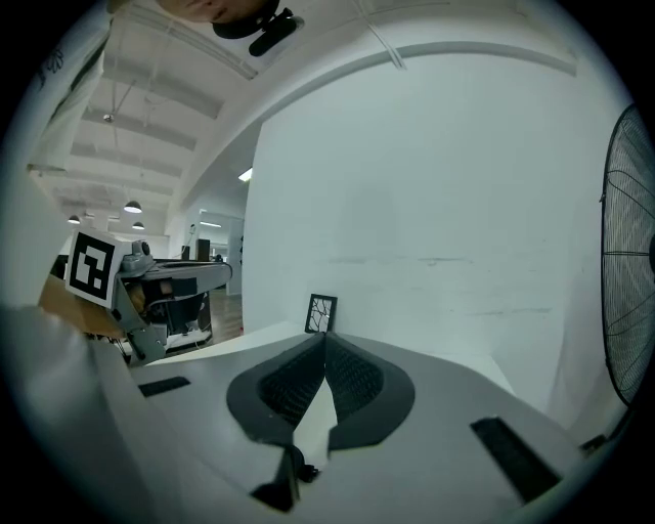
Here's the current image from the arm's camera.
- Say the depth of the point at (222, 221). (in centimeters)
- 405.4 cm
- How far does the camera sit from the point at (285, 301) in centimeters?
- 69.3 cm
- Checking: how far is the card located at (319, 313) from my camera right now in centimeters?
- 56.4 cm
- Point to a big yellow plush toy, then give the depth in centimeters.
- Not found
